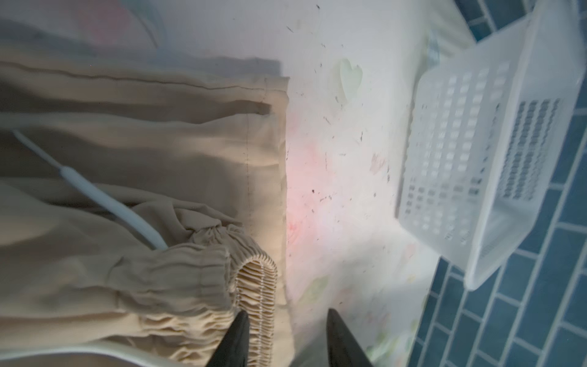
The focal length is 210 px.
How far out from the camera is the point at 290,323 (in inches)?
9.41

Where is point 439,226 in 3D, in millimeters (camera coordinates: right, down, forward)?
(187, 33, 251)

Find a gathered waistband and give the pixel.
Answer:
[254,279]

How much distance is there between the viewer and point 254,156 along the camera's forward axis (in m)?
0.162

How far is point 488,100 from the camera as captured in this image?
199 millimetres

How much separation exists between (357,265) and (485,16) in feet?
1.327

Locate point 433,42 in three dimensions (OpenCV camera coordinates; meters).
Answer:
(0.192, -0.188, 0.267)

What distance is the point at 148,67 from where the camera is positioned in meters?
0.118

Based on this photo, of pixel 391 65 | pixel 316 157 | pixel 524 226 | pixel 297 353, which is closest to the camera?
pixel 316 157

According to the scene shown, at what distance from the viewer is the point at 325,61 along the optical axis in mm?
184

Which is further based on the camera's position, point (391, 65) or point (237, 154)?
point (391, 65)

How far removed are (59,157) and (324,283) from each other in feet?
0.833

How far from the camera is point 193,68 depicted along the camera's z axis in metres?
0.130

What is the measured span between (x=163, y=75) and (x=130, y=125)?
1.34 inches

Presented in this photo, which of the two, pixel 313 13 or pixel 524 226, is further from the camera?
pixel 524 226

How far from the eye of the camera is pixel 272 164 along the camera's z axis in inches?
6.91

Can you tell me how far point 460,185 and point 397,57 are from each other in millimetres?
152

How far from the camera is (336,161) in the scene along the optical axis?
0.221m
